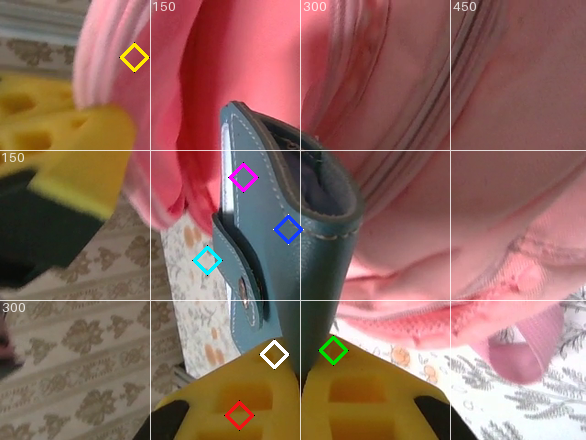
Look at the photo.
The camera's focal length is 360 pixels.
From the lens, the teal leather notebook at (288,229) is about 7.0cm away.
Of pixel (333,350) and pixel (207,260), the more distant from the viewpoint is pixel (207,260).
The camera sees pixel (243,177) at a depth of 9.7cm.
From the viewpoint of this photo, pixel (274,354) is 8.1cm away.
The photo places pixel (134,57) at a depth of 12.3cm.
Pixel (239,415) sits 5.8cm from the camera.
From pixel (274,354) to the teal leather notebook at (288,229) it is 3.1cm.
